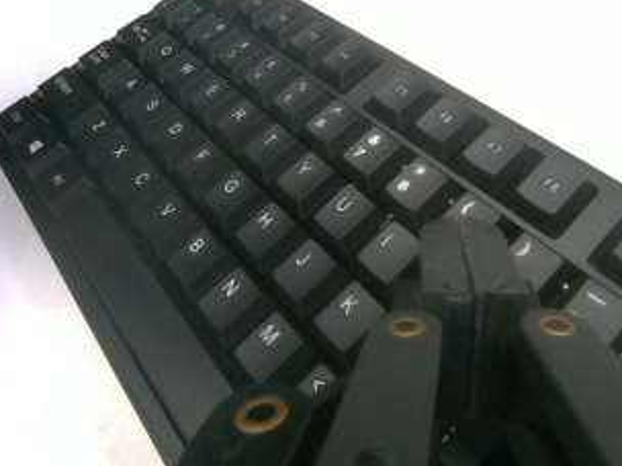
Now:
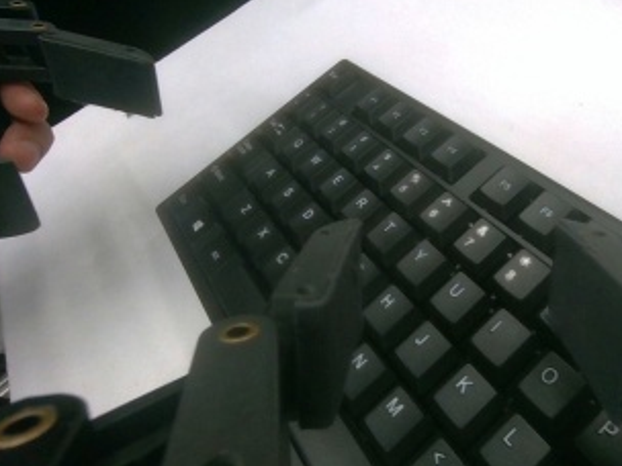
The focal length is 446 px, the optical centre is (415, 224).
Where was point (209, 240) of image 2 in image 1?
[50, 162]
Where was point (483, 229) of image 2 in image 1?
[376, 139]
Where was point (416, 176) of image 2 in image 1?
[303, 84]
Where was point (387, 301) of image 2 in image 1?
[265, 220]
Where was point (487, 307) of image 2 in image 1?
[378, 221]
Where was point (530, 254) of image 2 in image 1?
[426, 162]
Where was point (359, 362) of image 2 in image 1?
[229, 289]
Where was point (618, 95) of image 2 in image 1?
[527, 6]
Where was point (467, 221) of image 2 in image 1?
[358, 130]
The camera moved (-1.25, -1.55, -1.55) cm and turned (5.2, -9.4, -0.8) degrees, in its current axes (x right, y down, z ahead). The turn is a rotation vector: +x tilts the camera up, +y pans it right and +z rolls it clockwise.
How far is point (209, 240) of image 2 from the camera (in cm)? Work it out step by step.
Same point in image 1: (50, 162)
Lens distortion: small
With the camera's turn undone = (50, 162) rotated by (-5.2, 9.4, 0.8) degrees = (161, 203)
Disparity in x = 161 - 209 = -48 px
Pixels from centre = 161 - 415 = -254 px
Depth = (focal length × move right - pixels from centre × move ahead) / disparity = (446 × (-1.25) - (-254) × (-1.55)) / (-48) = (-557.5 - 393.7) / (-48) = -951.2 / (-48) = 19.8 cm
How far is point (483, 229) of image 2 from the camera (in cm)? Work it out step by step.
Same point in image 1: (376, 139)
Lens distortion: small
With the camera's turn undone = (376, 139) rotated by (-5.2, 9.4, 0.8) degrees = (450, 180)
Disparity in y = 180 - 229 = -49 px
Pixels from centre = 180 - 224 = -44 px
Depth = (focal length × move down - pixels from centre × move ahead) / disparity = (446 × (-1.55) - (-44) × (-1.55)) / (-49) = (-691.3 - 68.2) / (-49) = -759.5 / (-49) = 15.5 cm
